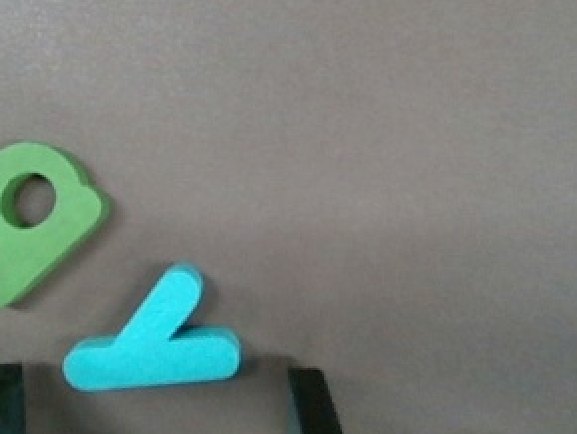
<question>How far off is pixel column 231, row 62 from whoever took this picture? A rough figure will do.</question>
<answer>~16 cm</answer>
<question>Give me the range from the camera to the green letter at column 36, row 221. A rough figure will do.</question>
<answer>~16 cm</answer>
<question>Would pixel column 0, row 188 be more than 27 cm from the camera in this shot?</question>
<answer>no</answer>
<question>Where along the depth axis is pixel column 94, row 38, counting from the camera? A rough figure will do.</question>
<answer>~16 cm</answer>
